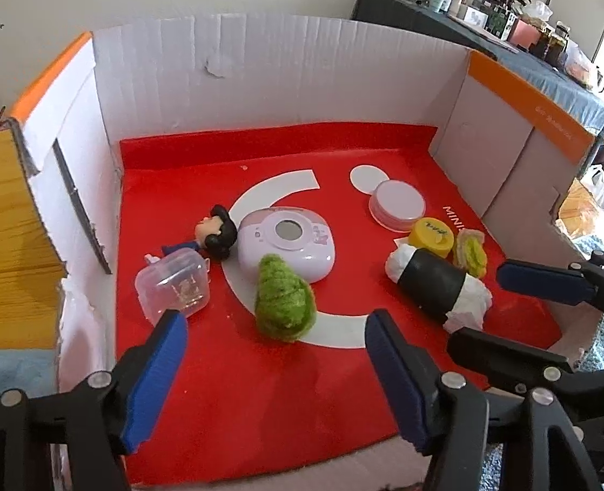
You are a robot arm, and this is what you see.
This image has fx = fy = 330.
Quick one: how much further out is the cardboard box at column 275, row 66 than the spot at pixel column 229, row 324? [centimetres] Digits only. 3.5
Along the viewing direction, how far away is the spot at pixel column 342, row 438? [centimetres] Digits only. 12.6
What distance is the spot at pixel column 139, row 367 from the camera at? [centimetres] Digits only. 7.9
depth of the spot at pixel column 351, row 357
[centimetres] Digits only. 15.5
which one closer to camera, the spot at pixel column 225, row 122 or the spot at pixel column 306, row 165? spot at pixel column 225, row 122
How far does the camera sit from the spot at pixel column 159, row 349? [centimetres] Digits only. 8.8
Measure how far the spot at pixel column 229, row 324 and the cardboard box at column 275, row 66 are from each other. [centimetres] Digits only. 16.0
